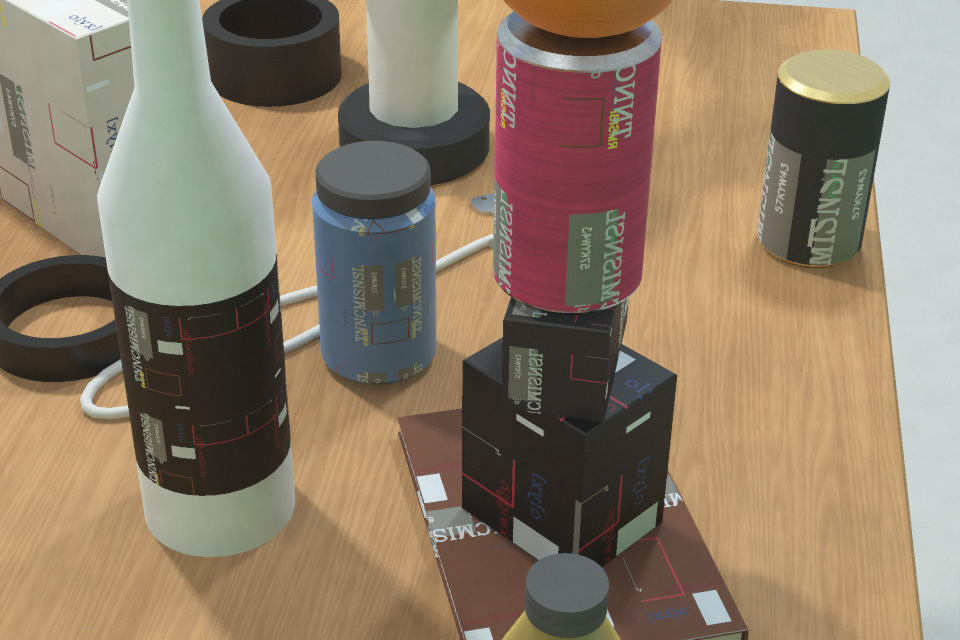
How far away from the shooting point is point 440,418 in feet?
2.798

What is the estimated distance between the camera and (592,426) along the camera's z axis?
70.1 centimetres

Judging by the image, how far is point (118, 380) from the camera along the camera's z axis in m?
0.895

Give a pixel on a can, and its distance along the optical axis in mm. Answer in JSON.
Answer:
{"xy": [822, 157], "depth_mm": 946}

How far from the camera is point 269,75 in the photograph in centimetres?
114.9

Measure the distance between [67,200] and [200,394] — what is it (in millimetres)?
308

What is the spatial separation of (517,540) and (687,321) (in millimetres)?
232

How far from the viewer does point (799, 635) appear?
29.21 inches

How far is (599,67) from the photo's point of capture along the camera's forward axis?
613 mm

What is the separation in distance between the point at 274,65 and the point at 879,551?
579 millimetres

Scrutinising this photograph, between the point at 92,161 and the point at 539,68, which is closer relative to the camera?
the point at 539,68

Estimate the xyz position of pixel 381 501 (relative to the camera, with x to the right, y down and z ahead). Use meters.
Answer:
(-0.050, 0.093, 0.815)

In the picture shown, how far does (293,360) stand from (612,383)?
0.252 m

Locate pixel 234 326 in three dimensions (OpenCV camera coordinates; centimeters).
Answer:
(-10.9, 0.3, 70.9)

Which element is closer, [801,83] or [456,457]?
[456,457]

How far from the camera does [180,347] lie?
70.7cm

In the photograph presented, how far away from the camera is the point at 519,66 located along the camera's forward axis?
0.623 metres

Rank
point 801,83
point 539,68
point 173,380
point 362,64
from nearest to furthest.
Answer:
point 539,68, point 173,380, point 801,83, point 362,64
